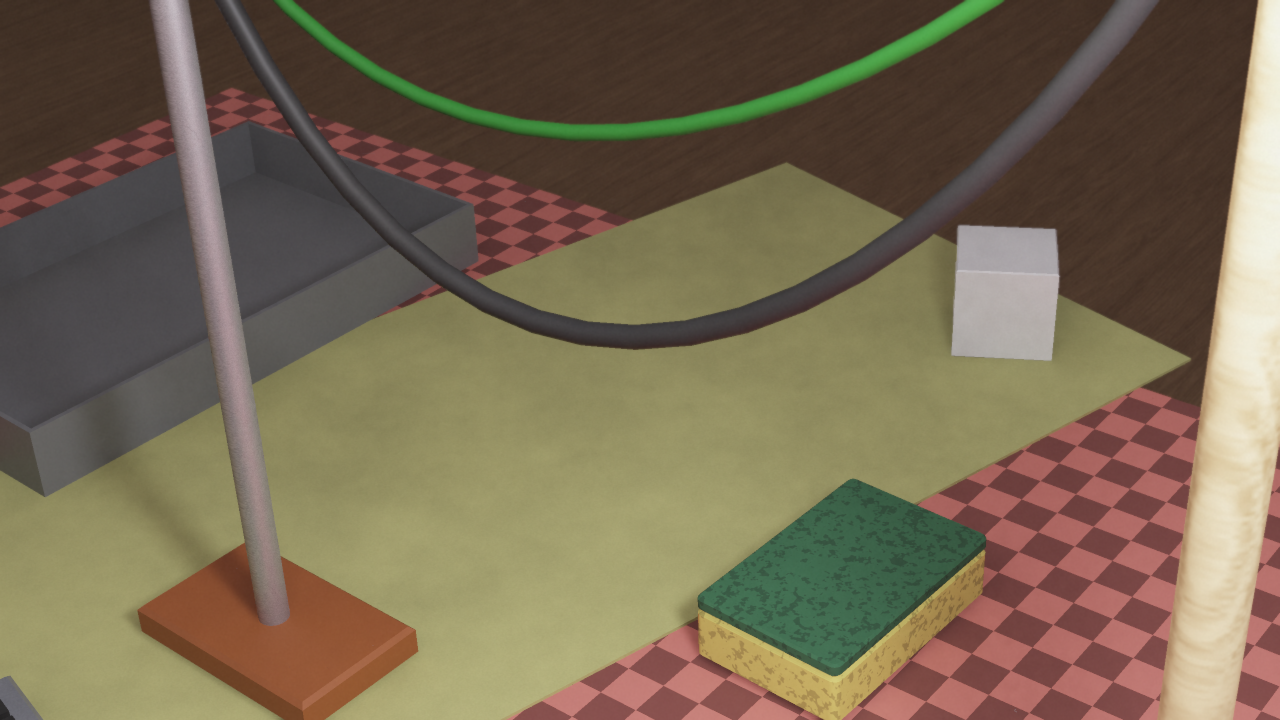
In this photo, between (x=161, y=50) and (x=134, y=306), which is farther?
(x=134, y=306)

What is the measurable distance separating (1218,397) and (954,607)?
0.351 metres

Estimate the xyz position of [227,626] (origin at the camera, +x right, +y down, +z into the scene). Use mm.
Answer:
(-163, 105, 744)

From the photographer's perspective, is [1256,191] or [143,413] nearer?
[1256,191]

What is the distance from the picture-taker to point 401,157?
3.784ft

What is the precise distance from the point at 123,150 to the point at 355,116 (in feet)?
5.735

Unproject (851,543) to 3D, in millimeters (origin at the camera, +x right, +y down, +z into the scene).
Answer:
(84, 73, 752)

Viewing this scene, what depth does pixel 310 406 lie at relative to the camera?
2.984 feet

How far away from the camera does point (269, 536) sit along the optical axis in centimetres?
72.3

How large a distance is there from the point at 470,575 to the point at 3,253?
0.379m

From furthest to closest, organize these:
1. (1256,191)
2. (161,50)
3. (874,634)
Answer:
1. (874,634)
2. (161,50)
3. (1256,191)

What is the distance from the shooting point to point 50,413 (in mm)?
907

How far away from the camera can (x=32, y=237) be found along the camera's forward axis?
102.4 cm

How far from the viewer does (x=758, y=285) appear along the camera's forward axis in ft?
3.271

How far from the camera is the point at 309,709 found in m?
0.706

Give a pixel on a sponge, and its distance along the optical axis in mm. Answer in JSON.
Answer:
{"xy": [841, 598], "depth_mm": 722}

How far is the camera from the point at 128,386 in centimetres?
86.8

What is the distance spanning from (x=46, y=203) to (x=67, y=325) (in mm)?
164
